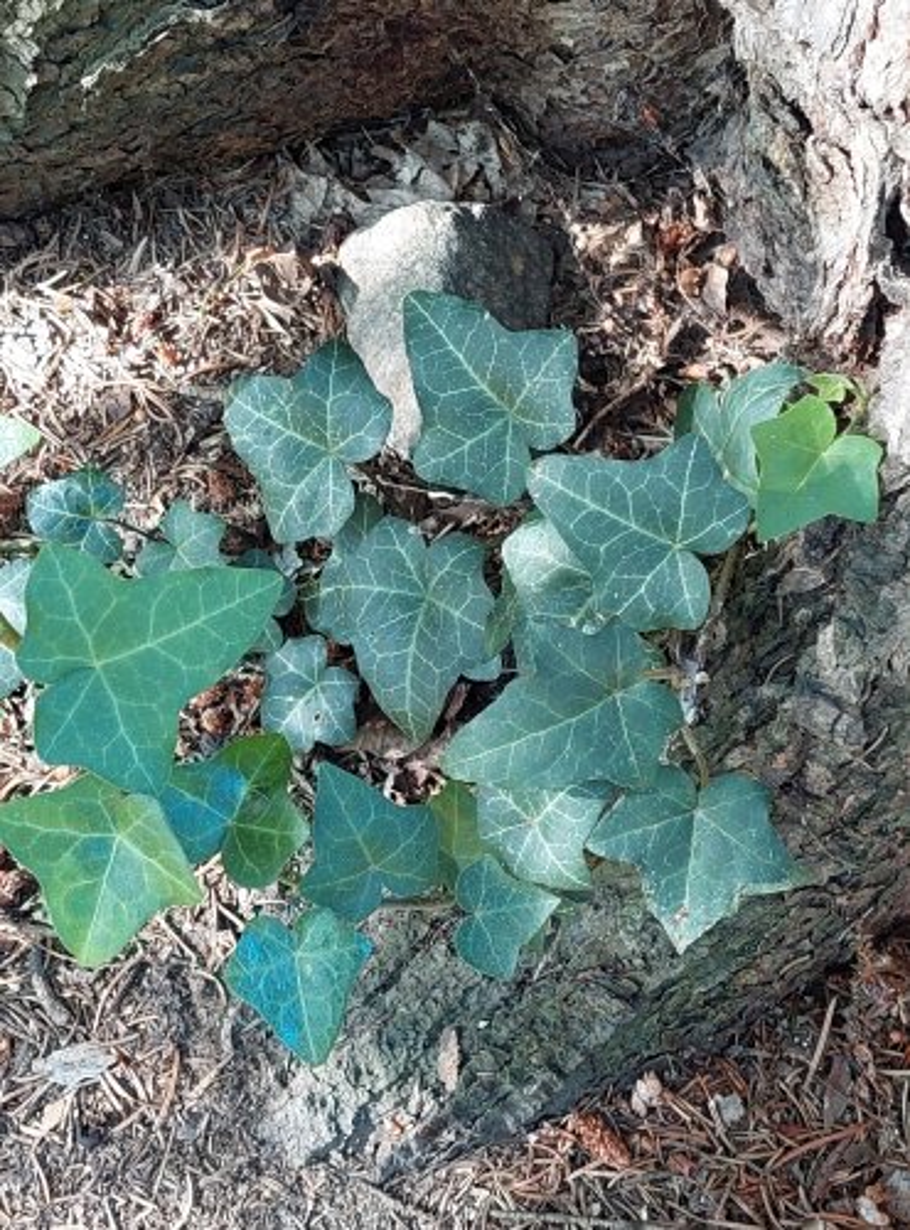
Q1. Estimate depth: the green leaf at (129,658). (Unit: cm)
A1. That's 45.5cm.

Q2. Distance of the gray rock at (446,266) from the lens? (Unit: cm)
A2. I'd estimate 60.3cm.

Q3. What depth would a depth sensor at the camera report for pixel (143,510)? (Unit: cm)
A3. Somewhere near 61.4cm.

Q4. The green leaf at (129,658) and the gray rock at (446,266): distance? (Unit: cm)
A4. Close to 20.2cm.

